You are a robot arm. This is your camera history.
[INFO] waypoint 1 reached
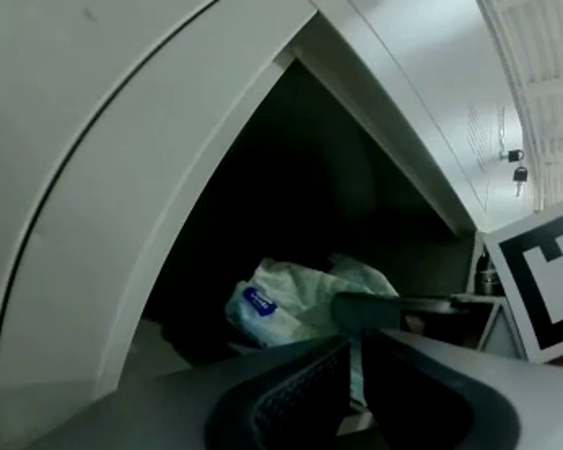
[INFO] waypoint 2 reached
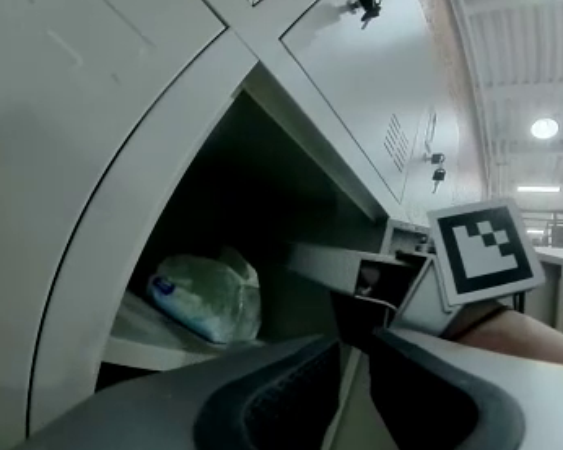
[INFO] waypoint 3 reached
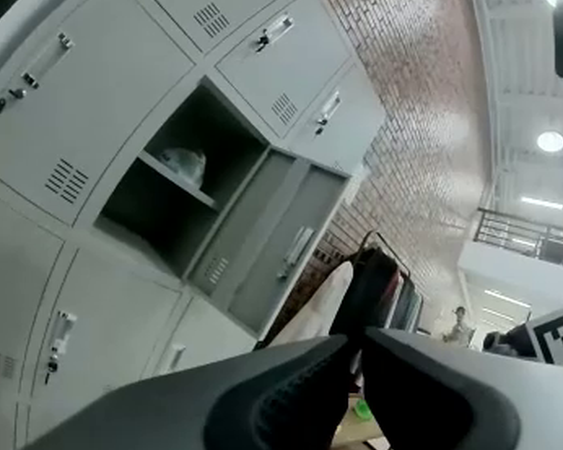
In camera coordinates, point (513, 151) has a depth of 3559 mm.
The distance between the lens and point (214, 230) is 644 mm.
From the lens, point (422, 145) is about 1955 mm away.
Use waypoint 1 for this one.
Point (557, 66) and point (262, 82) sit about 5245 mm from each other.
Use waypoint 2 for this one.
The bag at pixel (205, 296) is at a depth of 288 mm.
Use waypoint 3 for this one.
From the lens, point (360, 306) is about 1241 mm away.
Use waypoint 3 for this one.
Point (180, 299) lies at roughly 632 mm from the camera.
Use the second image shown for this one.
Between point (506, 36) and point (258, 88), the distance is 4918 mm.
